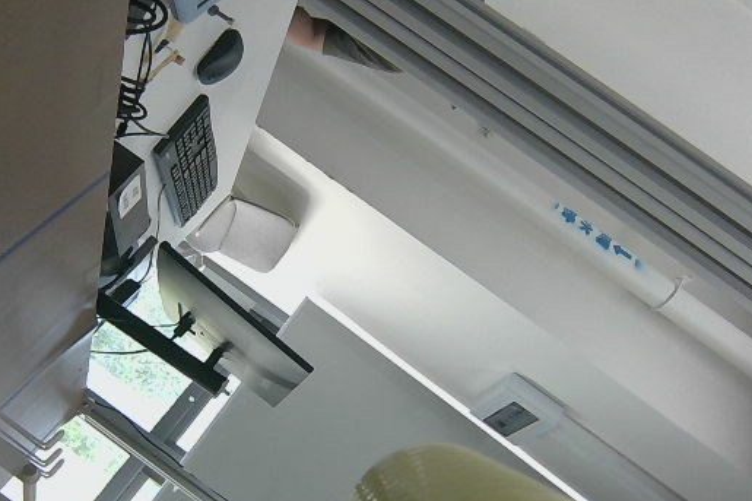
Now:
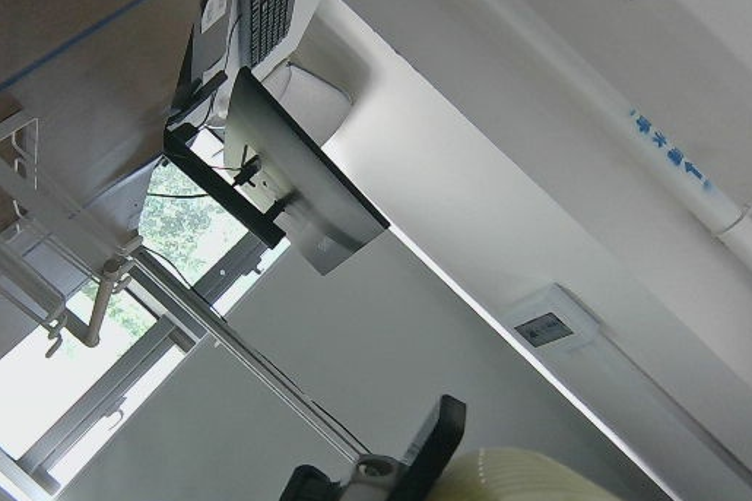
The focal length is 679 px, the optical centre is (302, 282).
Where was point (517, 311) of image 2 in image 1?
[483, 403]
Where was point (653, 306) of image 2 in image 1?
[609, 386]
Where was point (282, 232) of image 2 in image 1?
[224, 376]
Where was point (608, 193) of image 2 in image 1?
[547, 283]
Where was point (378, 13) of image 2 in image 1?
[309, 144]
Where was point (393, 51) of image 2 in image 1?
[327, 177]
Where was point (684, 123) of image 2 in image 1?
[609, 208]
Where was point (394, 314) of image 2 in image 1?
[366, 421]
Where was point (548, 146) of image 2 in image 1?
[484, 246]
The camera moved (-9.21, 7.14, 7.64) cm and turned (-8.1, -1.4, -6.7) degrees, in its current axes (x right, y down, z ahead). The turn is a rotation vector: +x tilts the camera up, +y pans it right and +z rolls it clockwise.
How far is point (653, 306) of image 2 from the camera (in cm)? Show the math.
Same point in image 1: (609, 386)
Lens distortion: small
With the camera's turn undone = (609, 386) rotated by (8.1, 1.4, 6.7) degrees = (616, 326)
Parallax in x = 616 - 653 = -37 px
Pixels from centre = 616 - 302 = 314 px
Depth = (focal length * move right - pixels from centre * move ahead) / parallax = (679 * (-9.21) - 314 * 7.64) / (-37) = (-6253.59 - 2398.96) / (-37) = -8652.55 / (-37) = 233.9 cm
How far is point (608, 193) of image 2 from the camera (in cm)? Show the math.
Same point in image 1: (547, 283)
Lens distortion: small
With the camera's turn undone = (547, 283) rotated by (8.1, 1.4, 6.7) degrees = (572, 216)
Parallax in x = 572 - 608 = -36 px
Pixels from centre = 572 - 302 = 270 px
Depth = (focal length * move right - pixels from centre * move ahead) / parallax = (679 * (-9.21) - 270 * 7.64) / (-36) = (-6253.59 - 2062.8) / (-36) = -8316.39 / (-36) = 231.0 cm
